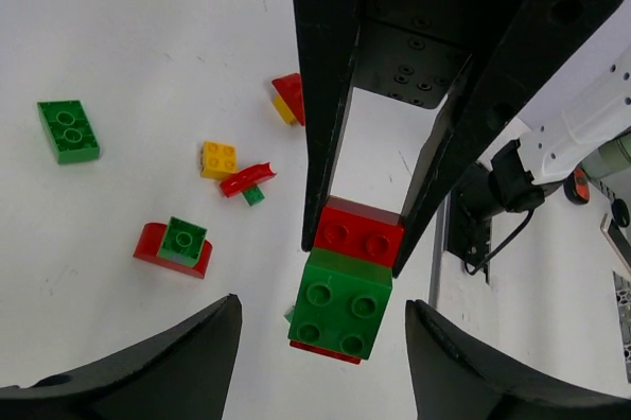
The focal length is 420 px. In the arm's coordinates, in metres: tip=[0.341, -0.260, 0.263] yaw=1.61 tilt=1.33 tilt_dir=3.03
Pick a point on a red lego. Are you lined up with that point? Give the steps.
Red lego: pixel (356, 230)
Where the gripper would land, going straight down: (321, 306)
Offset right in the picture ≈ 0.008 m
Offset up in the picture ≈ 0.029 m
Picture right, in the arm's axes = (cos(yaw), sin(yaw)) = (cos(1.61), sin(1.61)) = (-0.039, 0.999)
Picture up, in the arm's axes = (-sin(yaw), cos(yaw)) = (-0.999, -0.039)
Move = offset right · picture right + offset up · picture up = 0.008 · (-0.039, 0.999) + 0.029 · (-0.999, -0.039) = (-0.029, 0.007) m
New position = tip + move = (0.341, -0.260) + (-0.029, 0.007) = (0.312, -0.253) m
Length of the move = √((-0.029)² + 0.007²) = 0.030 m
Lined up (within 0.02 m)? 0.030 ≥ 0.02, so no
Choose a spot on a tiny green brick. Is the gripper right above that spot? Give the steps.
Tiny green brick: pixel (182, 243)
Where the gripper would land, going straight down: (321, 306)
Offset right in the picture ≈ -0.017 m
Offset up in the picture ≈ 0.108 m
Picture right, in the arm's axes = (cos(yaw), sin(yaw)) = (cos(1.61), sin(1.61)) = (-0.039, 0.999)
Picture up, in the arm's axes = (-sin(yaw), cos(yaw)) = (-0.999, -0.039)
Move = offset right · picture right + offset up · picture up = -0.017 · (-0.039, 0.999) + 0.108 · (-0.999, -0.039) = (-0.107, -0.021) m
New position = tip + move = (0.341, -0.260) + (-0.107, -0.021) = (0.234, -0.281) m
Length of the move = √((-0.107)² + (-0.021)²) = 0.109 m
Lined up (within 0.02 m)? 0.109 ≥ 0.02, so no
